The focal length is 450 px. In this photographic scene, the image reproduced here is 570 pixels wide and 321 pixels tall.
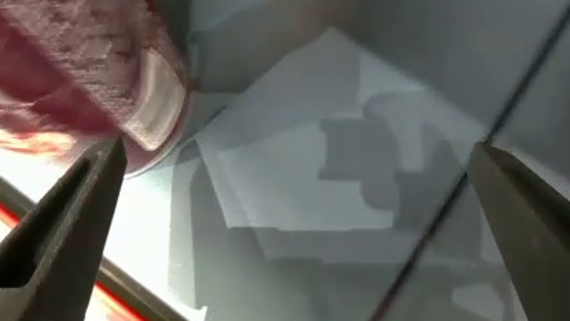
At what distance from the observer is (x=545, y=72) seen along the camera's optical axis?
0.17m

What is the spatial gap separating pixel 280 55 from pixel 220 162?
0.153 ft

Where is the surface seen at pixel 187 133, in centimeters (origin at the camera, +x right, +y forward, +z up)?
(-3.6, 16.9, 1.0)

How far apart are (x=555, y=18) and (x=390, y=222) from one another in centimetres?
10.0

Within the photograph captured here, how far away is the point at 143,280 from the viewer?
164 millimetres

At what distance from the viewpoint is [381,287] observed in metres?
0.16

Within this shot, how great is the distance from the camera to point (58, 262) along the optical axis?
0.08 m

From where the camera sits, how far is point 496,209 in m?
0.11

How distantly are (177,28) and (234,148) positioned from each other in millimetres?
55

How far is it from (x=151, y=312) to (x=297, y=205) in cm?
6.6

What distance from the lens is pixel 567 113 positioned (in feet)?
0.55

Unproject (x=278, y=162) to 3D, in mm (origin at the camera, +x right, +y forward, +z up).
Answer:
(-2, 164, -1)

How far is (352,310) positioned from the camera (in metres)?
0.16

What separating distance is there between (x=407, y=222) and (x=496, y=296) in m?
0.04

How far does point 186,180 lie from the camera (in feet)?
0.55

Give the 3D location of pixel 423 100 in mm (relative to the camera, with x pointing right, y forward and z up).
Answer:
(51, 168, 22)

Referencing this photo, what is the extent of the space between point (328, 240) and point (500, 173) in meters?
0.07

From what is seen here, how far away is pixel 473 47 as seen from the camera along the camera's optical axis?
0.17m
